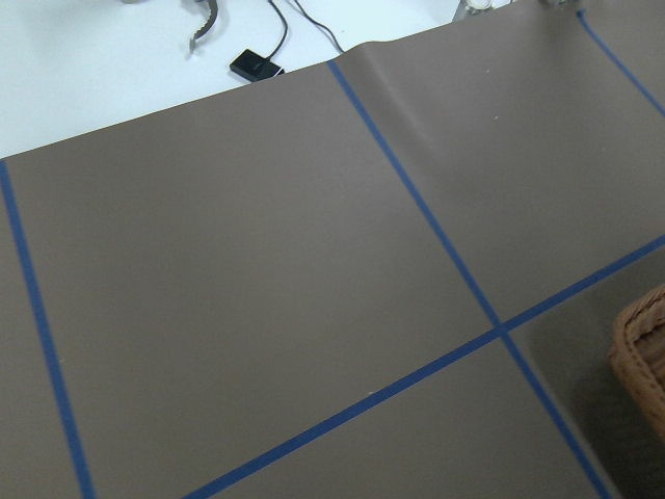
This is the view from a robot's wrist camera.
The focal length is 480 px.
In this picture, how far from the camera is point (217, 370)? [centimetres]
45.3 centimeters
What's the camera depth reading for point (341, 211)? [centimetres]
54.2 centimeters
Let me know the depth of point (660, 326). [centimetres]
51.7 centimeters
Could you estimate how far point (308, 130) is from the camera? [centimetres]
58.3 centimeters
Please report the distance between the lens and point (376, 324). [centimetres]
49.2 centimeters
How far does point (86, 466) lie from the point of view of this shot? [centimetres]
40.8 centimeters
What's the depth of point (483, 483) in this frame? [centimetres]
43.9 centimeters
